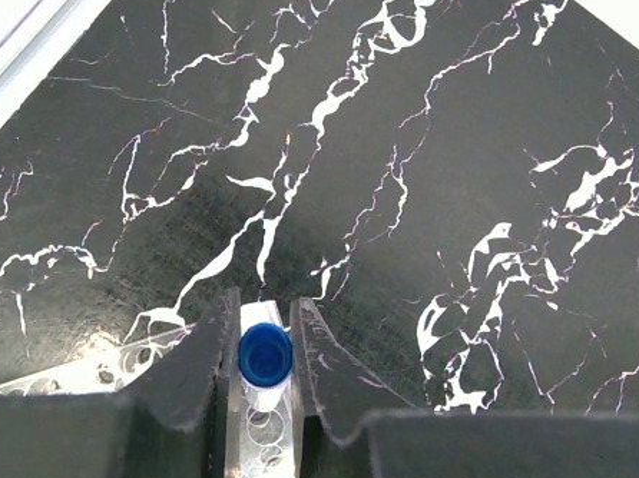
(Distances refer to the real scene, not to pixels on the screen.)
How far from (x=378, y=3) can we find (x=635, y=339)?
0.215 meters

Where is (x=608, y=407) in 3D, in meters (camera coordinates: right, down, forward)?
(0.142, 0.083, 0.283)

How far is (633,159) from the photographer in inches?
12.01

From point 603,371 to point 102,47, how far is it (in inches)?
11.45

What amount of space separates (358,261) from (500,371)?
0.087 meters

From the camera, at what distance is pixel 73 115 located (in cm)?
25.1

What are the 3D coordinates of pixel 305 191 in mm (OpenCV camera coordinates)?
(-7, -23, 268)

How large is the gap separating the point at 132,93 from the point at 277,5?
0.279 feet

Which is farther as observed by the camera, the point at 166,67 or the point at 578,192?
the point at 578,192

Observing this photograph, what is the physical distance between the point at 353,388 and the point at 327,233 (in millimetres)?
181

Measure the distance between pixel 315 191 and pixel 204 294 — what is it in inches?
2.83

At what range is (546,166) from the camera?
0.295m

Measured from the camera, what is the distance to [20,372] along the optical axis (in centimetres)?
23.1

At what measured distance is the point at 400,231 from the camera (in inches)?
10.80

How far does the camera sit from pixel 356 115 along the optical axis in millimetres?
278

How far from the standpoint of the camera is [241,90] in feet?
0.879

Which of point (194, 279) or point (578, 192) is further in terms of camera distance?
point (578, 192)

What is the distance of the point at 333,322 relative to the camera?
0.858 feet

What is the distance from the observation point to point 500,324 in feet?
0.912

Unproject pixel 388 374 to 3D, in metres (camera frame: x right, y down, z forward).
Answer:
(0.032, 0.063, 0.264)

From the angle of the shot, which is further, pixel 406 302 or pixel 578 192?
pixel 578 192
